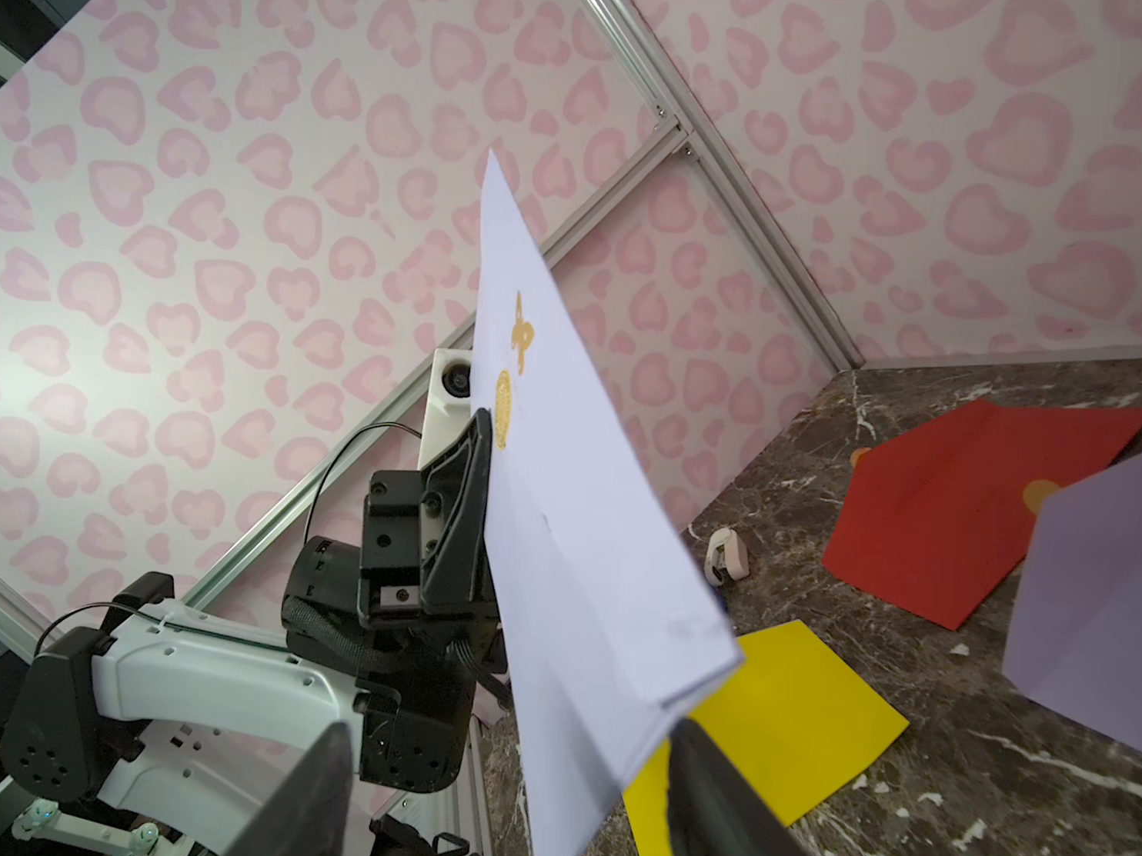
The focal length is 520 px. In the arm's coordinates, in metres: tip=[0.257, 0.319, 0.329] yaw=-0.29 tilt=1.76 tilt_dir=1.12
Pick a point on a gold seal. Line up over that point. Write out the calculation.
Gold seal: at (505, 374)
Going straight down, the gripper lands at: (575, 822)
Offset right in the image ≈ 0.036 m (measured parallel to the ground, though from here the point appears left of the landing spot)
Offset up in the image ≈ 0.090 m
Image right, in the arm's axes = (cos(yaw), sin(yaw)) = (cos(-0.29), sin(-0.29)) = (0.958, -0.286)
Image up, in the arm's axes = (-sin(yaw), cos(yaw)) = (0.286, 0.958)
Move = offset right · image right + offset up · image up = 0.036 · (0.958, -0.286) + 0.090 · (0.286, 0.958) = (0.060, 0.076) m
Target = tip + move = (0.257, 0.319) + (0.060, 0.076) = (0.317, 0.395) m
Distance to move = √(0.060² + 0.076²) = 0.097 m
Lined up to begin with (within 0.02 m)? 0.097 ≥ 0.02, so no
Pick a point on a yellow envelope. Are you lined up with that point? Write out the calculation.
Yellow envelope: at (797, 721)
Going straight down, the gripper lands at: (575, 822)
Offset right in the image ≈ 0.042 m
Offset up in the image ≈ 0.276 m
Image right, in the arm's axes = (cos(yaw), sin(yaw)) = (cos(-0.29), sin(-0.29)) = (0.958, -0.286)
Image up, in the arm's axes = (-sin(yaw), cos(yaw)) = (0.286, 0.958)
Move = offset right · image right + offset up · image up = 0.042 · (0.958, -0.286) + 0.276 · (0.286, 0.958) = (0.119, 0.252) m
Target = tip + move = (0.257, 0.319) + (0.119, 0.252) = (0.376, 0.571) m
Distance to move = √(0.119² + 0.252²) = 0.279 m
Lined up (within 0.02 m)? 0.279 ≥ 0.02, so no
